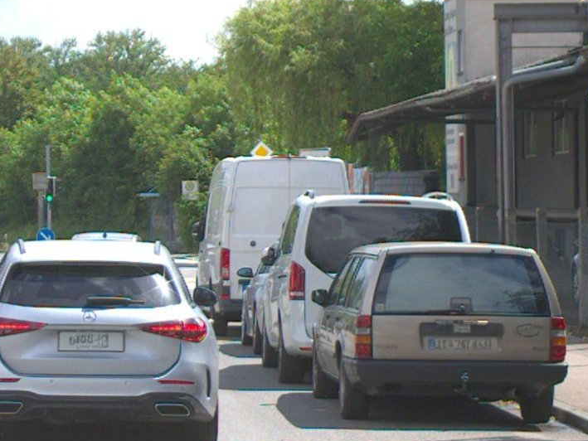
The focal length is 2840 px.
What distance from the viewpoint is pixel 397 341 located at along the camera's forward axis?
72.4 ft

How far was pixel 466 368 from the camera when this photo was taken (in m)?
22.0

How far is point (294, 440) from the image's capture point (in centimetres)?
2090

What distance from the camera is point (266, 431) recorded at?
21535 mm

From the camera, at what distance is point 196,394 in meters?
18.4

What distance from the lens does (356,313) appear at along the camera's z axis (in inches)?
953

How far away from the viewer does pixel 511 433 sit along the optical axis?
2175 centimetres

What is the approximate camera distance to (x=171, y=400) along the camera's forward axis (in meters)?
18.3

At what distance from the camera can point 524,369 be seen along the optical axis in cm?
2208
